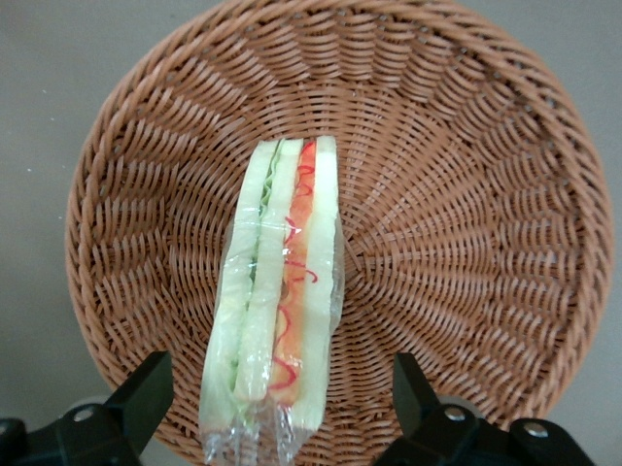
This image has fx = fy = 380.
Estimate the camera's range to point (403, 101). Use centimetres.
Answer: 22.5 centimetres.
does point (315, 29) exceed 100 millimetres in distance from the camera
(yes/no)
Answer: Yes.
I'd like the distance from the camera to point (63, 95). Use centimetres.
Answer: 24.1 centimetres.
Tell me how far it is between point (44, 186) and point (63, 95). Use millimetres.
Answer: 62 millimetres.
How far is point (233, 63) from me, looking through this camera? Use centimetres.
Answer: 19.9 centimetres.
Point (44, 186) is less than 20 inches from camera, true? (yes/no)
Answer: Yes.
